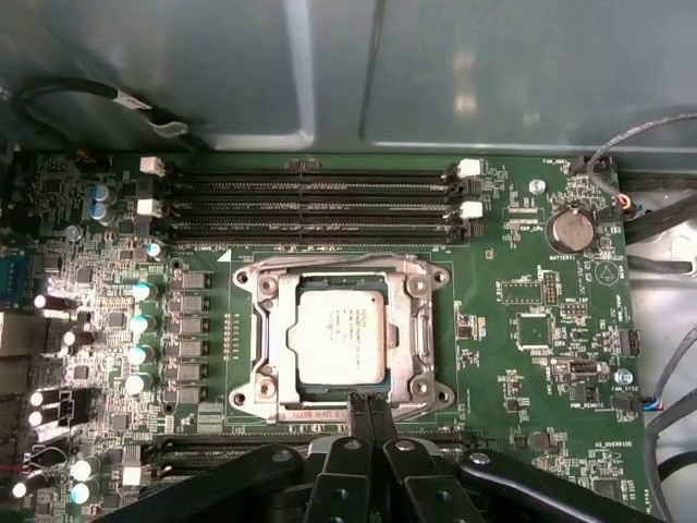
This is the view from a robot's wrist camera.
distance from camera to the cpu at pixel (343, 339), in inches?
7.8

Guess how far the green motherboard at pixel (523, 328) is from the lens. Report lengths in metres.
0.209

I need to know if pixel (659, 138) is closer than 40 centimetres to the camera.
Yes

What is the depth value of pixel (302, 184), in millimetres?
215

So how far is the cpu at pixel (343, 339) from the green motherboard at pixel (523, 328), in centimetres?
8.8

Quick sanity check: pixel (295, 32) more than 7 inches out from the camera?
No

